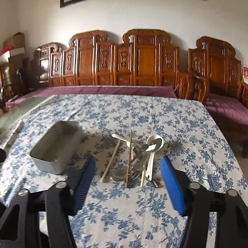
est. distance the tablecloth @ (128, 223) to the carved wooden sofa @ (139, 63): 1.4 m
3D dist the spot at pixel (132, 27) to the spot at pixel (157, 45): 0.4 m
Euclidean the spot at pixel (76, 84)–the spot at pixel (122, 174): 1.5 m
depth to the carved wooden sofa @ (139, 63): 1.3 m
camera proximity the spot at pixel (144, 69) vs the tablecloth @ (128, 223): the tablecloth @ (128, 223)
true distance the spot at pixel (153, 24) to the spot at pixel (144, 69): 0.5 m
